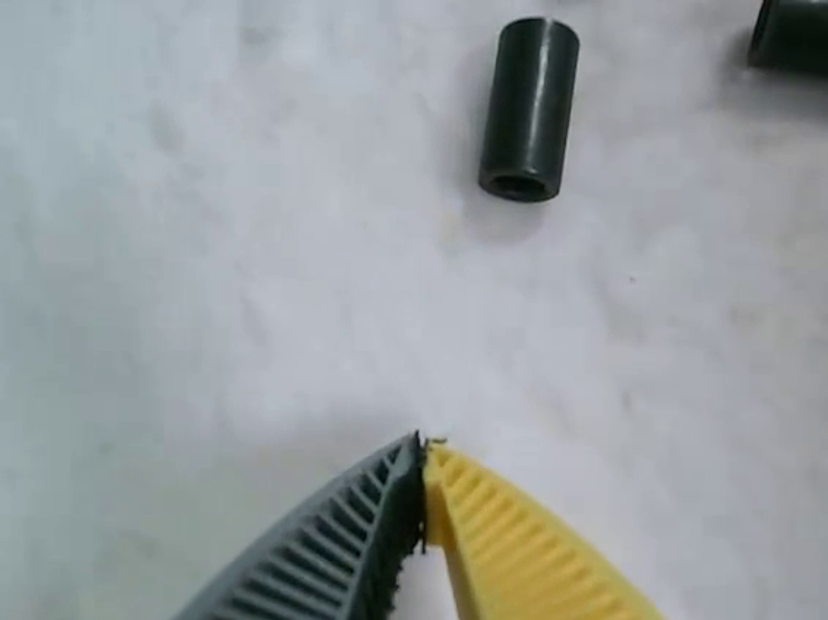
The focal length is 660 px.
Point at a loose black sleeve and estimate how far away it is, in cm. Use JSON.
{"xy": [528, 106], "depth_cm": 13.5}
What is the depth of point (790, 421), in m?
0.135
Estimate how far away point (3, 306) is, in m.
0.159
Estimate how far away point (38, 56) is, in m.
0.167
